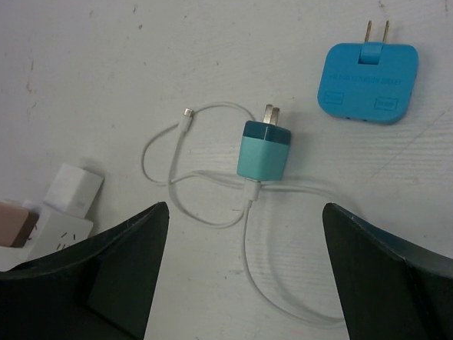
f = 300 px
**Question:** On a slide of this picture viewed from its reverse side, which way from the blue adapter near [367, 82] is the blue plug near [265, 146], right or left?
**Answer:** right

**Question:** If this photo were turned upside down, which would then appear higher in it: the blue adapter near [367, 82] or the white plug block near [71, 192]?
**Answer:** the white plug block

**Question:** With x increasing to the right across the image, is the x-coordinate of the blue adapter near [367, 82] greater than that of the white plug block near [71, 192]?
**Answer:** yes

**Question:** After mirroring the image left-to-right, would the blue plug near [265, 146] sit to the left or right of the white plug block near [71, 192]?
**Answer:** left

